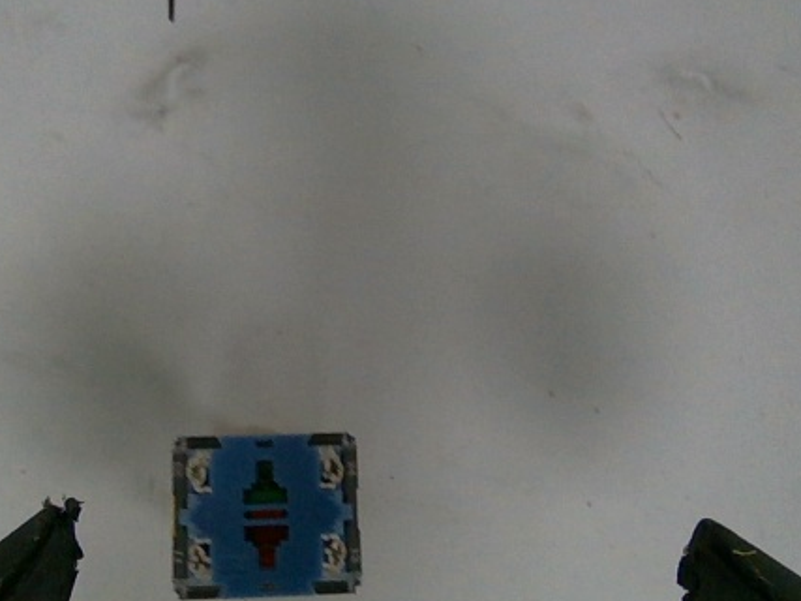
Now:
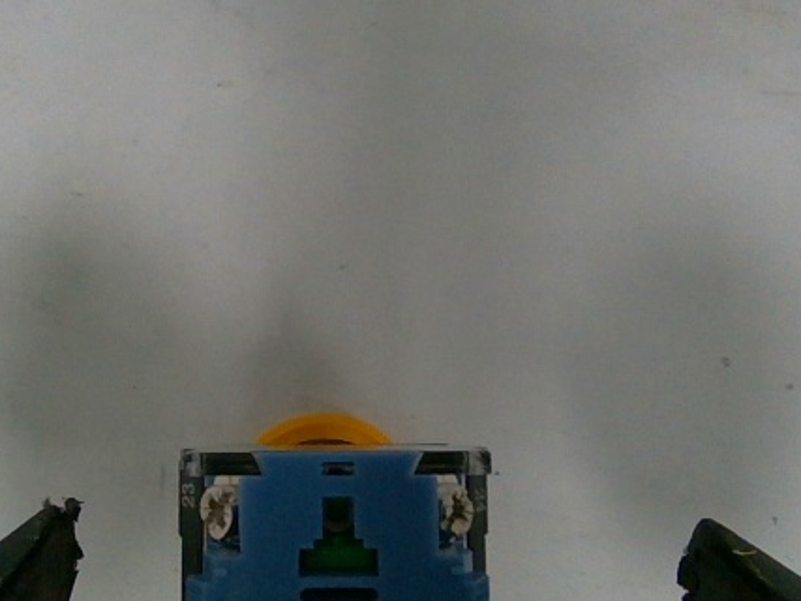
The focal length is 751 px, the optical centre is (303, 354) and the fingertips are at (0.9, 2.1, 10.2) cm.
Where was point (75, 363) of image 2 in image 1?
[88, 403]
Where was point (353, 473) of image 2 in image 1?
[273, 446]
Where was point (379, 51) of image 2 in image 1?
[304, 180]
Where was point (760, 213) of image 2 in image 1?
[571, 289]
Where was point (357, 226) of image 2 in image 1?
[289, 303]
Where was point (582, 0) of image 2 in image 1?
[445, 143]
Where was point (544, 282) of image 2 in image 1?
[421, 341]
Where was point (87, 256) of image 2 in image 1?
[94, 326]
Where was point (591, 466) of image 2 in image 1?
[459, 470]
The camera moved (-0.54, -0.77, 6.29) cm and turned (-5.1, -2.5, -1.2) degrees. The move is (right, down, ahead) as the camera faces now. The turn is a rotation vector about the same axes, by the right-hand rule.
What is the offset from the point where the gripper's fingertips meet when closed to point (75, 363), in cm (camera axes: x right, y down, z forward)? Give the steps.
In image 1: (88, 403)
Lens distortion: small
Corrected for the turn = (88, 403) rotated by (5.1, 2.5, 1.2) degrees = (123, 332)
Disparity in x = 123 − 75 = 48 px
Pixels from centre = 123 − 303 = -180 px
Depth = (focal length × move right − pixels from centre × move ahead) ÷ disparity = (751 × (-0.54) − (-180) × 6.29) ÷ 48 = (-405.54 − (-1132.2)) ÷ 48 = 726.66 ÷ 48 = 15.1 cm
Right of the camera = (x − centre x) × depth ÷ focal length = (75 − 303) × 15.1 ÷ 751 = -4.6 cm
Down from the camera = (y − centre y) × depth ÷ focal length = (363 − 354) × 15.1 ÷ 751 = 0.2 cm
From the fingertips = (right, down, depth) − fingertips = (-4.6, 0.2, 15.1) − (0.9, 2.1, 10.2) = (-5.5, -1.9, 4.9) cm
Between the fingers? no
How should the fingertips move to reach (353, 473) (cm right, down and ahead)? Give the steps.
In image 1: (273, 446)
Lens distortion: small
Corrected for the turn = (273, 446) rotated by (5.1, 2.5, 1.2) degrees = (305, 378)
Disparity in y = 378 − 473 = -95 px
Pixels from centre = 378 − 354 = 24 px
Depth = (focal length × move down − pixels from centre × move ahead) ÷ disparity = (751 × (-0.77) − 24 × 6.29) ÷ (-95) = (-578.27 − 150.96) ÷ (-95) = -729.23 ÷ (-95) = 7.7 cm
Right of the camera = (x − centre x) × depth ÷ focal length = (353 − 303) × 7.7 ÷ 751 = 0.5 cm
Down from the camera = (y − centre y) × depth ÷ focal length = (473 − 354) × 7.7 ÷ 751 = 1.2 cm
From the fingertips = (right, down, depth) − fingertips = (0.5, 1.2, 7.7) − (0.9, 2.1, 10.2) = (-0.4, -0.9, -2.5) cm
Between the fingers? no
